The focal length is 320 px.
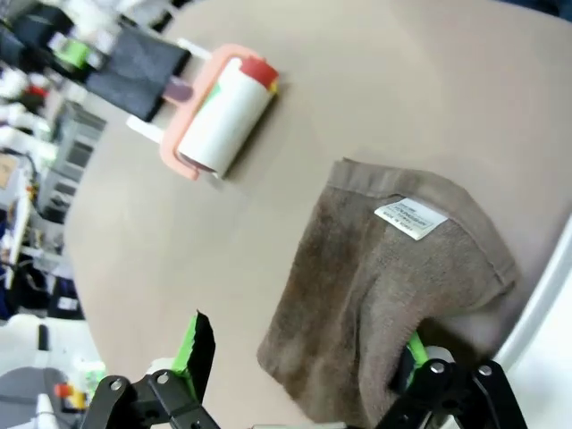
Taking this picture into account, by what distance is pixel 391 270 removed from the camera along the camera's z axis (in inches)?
6.08

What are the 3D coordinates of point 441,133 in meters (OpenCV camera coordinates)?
(0.107, -0.060, 0.203)

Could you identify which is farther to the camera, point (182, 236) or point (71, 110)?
point (71, 110)

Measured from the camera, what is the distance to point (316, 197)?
25.2cm

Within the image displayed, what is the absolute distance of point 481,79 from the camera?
191 millimetres

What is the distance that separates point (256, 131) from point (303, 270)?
155mm

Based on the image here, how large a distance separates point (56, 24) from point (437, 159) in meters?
0.430

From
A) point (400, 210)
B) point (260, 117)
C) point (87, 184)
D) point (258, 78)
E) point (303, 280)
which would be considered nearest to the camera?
point (400, 210)

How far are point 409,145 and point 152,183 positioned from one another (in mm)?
334

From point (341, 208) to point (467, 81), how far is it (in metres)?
0.135

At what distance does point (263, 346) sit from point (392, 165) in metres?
0.164

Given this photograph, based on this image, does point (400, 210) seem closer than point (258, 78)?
Yes

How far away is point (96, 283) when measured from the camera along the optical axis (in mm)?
457

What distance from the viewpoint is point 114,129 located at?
58.5 cm

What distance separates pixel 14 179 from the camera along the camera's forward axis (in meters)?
1.984

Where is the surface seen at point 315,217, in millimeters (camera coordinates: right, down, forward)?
(21, -2, 233)

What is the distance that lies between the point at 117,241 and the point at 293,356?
0.343m

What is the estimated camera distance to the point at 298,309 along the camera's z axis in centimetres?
22.3

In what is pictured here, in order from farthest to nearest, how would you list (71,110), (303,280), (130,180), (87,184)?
(71,110) > (87,184) > (130,180) > (303,280)

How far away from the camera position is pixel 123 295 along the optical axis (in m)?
0.393

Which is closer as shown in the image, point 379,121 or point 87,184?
point 379,121

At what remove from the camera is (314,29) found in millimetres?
308

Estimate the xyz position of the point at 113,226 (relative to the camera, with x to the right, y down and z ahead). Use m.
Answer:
(-0.267, 0.009, 0.458)
